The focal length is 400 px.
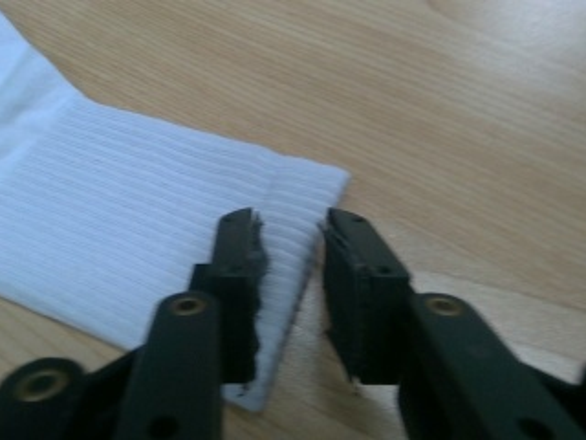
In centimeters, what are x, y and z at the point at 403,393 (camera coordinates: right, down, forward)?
(2.0, 3.2, 7.6)

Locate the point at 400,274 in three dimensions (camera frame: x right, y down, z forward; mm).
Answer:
(19, 10, 74)

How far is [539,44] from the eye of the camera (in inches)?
5.98

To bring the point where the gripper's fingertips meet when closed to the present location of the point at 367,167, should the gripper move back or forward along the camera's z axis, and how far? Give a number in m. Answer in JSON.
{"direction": "forward", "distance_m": 0.019}

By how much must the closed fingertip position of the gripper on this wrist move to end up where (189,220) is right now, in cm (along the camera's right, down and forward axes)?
(-3.1, -0.6, 1.0)

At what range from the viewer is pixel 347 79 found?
145mm

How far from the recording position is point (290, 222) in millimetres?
101

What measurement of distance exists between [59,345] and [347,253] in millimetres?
87

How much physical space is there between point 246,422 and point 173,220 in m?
0.062

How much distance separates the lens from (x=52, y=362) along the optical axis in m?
0.057

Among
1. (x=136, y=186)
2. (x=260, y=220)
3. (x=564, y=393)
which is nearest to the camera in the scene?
(x=564, y=393)

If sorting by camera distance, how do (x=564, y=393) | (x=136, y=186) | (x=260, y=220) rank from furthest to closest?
(x=136, y=186)
(x=260, y=220)
(x=564, y=393)

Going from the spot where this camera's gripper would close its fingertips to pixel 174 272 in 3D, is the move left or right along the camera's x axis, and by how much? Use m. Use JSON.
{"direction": "left", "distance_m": 0.034}

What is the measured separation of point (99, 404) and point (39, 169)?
0.103m

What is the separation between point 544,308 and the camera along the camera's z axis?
114 millimetres

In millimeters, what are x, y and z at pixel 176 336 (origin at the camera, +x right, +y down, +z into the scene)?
(-18, 18, 60)

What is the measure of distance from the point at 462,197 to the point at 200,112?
91mm

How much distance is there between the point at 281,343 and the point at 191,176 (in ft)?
0.198

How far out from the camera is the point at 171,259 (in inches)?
4.65

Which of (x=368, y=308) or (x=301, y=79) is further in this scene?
(x=301, y=79)

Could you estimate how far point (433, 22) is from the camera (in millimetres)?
157

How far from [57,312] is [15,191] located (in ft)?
0.154

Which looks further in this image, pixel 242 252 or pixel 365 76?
pixel 365 76

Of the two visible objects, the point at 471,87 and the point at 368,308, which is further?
the point at 471,87

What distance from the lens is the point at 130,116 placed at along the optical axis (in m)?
0.139

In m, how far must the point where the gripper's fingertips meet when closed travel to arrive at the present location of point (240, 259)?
0.037

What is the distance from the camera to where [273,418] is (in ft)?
0.335
